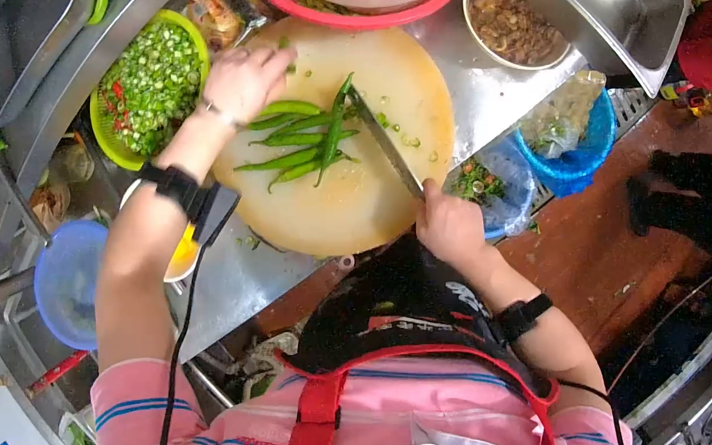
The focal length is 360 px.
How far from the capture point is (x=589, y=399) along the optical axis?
0.849 ft

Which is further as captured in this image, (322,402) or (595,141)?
(595,141)

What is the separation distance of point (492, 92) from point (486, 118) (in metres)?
0.042

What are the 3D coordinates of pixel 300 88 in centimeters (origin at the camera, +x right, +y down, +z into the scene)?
(-8.0, -19.0, 47.7)

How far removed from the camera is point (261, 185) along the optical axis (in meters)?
0.518

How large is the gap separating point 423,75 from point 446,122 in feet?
0.241

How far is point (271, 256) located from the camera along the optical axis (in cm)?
57.0

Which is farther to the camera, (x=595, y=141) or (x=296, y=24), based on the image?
(x=595, y=141)

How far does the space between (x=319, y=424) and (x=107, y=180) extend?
60.8 centimetres

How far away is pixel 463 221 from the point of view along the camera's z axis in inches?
16.21

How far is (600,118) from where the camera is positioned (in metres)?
0.881

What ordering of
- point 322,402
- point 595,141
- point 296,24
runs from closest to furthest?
point 322,402 < point 296,24 < point 595,141

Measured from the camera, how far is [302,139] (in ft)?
1.607

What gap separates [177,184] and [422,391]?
11.50 inches

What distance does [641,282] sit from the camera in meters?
1.198

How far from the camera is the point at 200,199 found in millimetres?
342

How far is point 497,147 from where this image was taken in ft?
3.319

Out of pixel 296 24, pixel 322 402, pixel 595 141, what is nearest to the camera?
pixel 322 402

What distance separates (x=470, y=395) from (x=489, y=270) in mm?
183

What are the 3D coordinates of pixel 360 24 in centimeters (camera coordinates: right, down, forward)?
(0.5, -22.6, 36.1)

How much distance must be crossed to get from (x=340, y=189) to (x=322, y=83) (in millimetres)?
156

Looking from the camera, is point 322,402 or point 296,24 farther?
point 296,24

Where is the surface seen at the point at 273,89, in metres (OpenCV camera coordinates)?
(-0.092, -0.148, 0.368)
